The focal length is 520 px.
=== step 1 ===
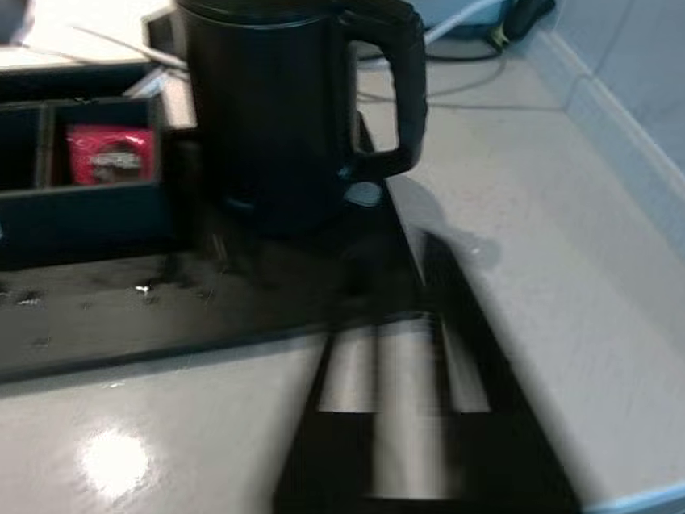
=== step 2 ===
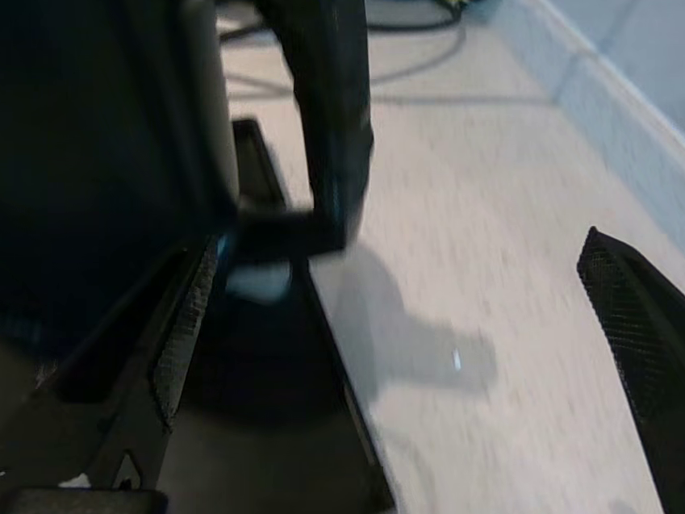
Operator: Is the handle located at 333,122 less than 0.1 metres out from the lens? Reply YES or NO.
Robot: NO
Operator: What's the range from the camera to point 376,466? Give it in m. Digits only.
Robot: 0.221
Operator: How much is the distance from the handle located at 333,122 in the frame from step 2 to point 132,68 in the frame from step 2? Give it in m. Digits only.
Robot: 0.056
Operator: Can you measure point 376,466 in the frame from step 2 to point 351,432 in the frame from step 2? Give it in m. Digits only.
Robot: 0.018
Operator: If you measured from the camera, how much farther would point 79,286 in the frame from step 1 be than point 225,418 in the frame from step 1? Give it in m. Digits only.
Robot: 0.052
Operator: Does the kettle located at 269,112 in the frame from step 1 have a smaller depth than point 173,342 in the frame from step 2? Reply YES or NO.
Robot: NO
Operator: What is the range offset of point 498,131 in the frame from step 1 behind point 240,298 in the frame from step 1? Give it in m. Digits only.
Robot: 0.158
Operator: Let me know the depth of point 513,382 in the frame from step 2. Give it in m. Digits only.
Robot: 0.263
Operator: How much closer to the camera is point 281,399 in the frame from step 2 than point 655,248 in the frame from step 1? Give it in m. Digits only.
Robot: 0.222
